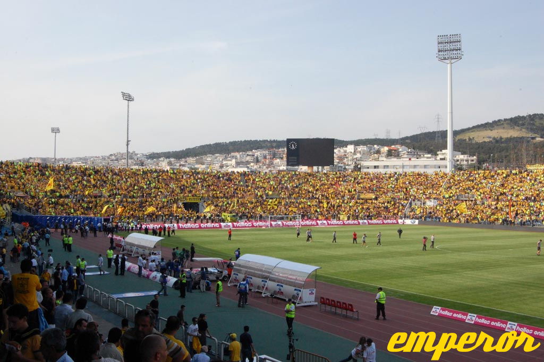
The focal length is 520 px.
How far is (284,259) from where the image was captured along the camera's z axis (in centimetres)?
3894

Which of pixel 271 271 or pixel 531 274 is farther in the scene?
pixel 531 274

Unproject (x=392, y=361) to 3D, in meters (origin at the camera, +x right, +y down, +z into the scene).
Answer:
(3.73, 5.58, 16.02)

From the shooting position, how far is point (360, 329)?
19625 mm

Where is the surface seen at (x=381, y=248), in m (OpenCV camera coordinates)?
(9.74, 5.99, 45.84)

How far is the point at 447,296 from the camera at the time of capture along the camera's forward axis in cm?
2586

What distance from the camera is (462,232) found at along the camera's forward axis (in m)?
63.4

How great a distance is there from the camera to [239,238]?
53.7 metres

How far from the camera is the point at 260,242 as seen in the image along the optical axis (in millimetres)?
50562

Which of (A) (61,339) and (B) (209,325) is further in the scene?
(B) (209,325)

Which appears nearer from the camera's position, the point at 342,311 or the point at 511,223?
the point at 342,311

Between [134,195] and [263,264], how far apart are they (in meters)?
54.5

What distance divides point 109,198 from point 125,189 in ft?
12.6

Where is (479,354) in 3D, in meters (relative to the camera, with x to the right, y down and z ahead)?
(6.81, 5.69, 16.91)

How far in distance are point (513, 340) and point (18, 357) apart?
17.4m

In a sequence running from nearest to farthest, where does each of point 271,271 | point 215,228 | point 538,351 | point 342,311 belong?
point 538,351, point 342,311, point 271,271, point 215,228

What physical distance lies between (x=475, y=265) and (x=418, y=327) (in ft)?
59.5

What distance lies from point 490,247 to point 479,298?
23.6 m

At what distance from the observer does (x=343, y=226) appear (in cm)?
7269

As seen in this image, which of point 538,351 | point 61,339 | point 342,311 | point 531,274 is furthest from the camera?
point 531,274

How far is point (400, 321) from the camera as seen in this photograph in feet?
68.3

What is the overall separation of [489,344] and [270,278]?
10.9m

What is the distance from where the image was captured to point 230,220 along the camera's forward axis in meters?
75.6
